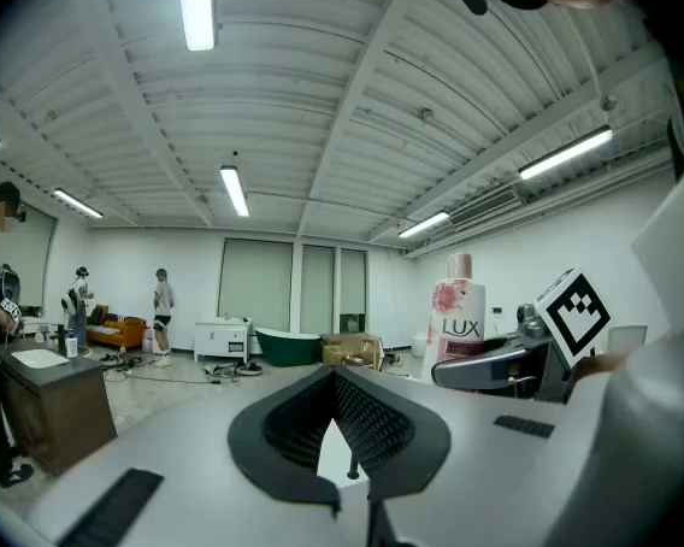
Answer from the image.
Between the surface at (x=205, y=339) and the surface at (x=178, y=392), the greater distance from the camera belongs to the surface at (x=205, y=339).
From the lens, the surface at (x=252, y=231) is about 3.8m away.
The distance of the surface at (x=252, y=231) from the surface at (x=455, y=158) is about 4.0m.
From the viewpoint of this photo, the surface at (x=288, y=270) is 4.0m away.
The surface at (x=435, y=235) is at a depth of 4.1m.
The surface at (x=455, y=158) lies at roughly 1.9m from the camera.
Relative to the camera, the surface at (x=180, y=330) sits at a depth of 2.9m.
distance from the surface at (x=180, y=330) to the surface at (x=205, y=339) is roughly 0.9m
